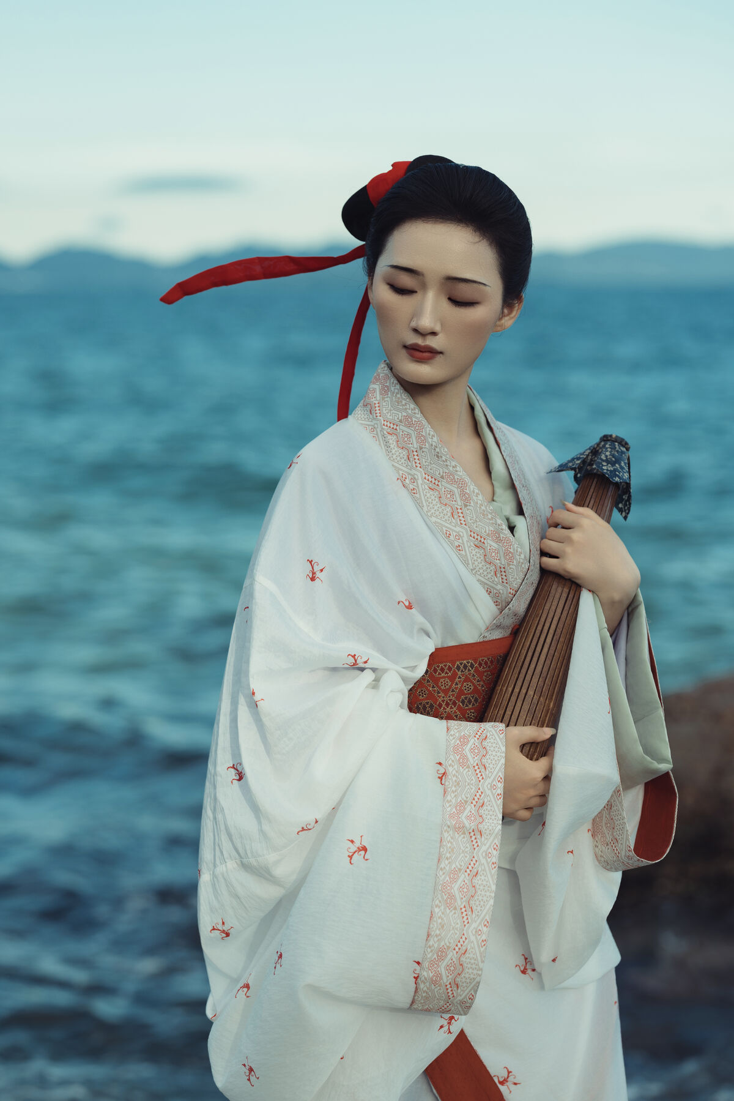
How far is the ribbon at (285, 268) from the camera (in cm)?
282.0
